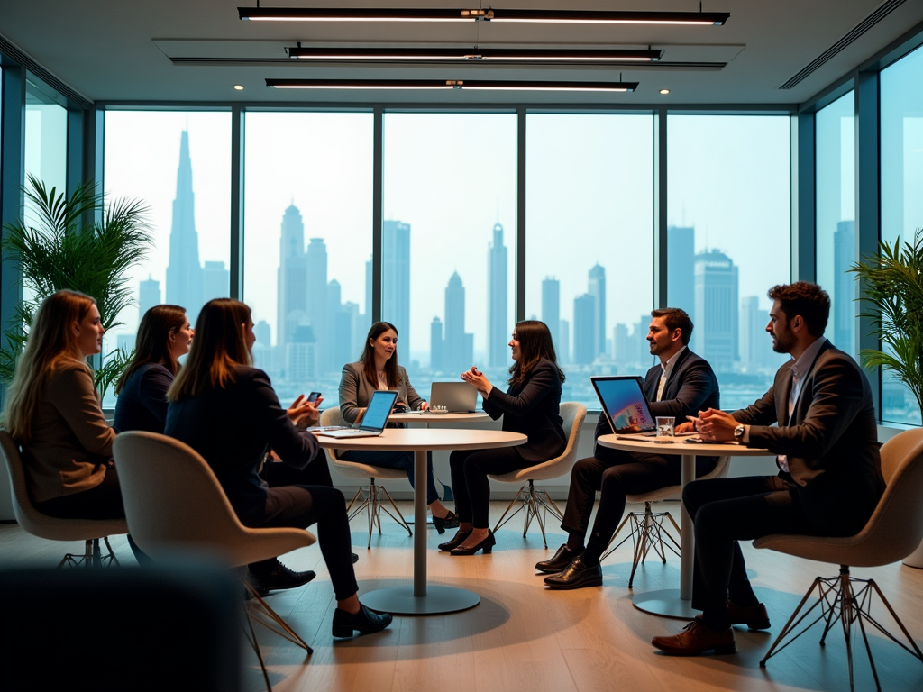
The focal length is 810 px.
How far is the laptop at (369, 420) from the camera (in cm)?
392.8
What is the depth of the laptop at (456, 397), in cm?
535.5
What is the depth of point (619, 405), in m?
3.73
